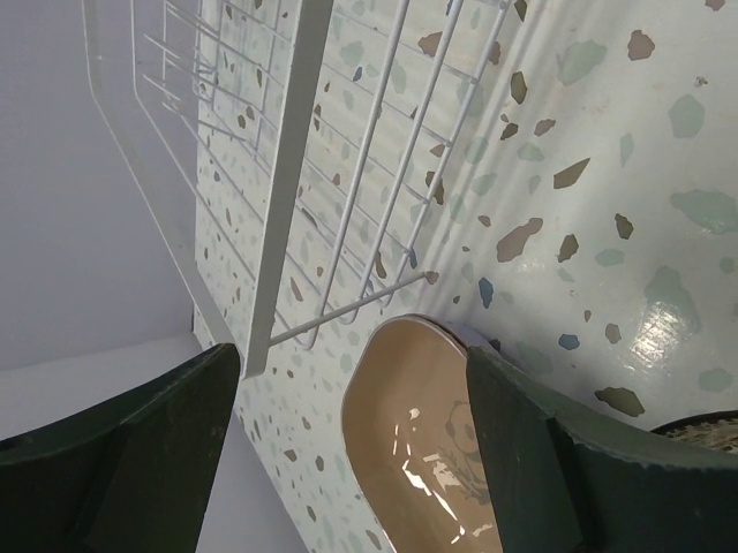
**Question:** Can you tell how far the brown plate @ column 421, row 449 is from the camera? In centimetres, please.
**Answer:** The camera is 27.9 centimetres from the brown plate @ column 421, row 449.

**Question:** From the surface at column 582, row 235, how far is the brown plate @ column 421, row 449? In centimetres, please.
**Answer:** They're about 16.5 centimetres apart.

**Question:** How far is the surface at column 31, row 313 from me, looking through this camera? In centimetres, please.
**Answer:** Roughly 59.8 centimetres from the viewpoint.

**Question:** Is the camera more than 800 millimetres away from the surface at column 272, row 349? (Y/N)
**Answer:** N

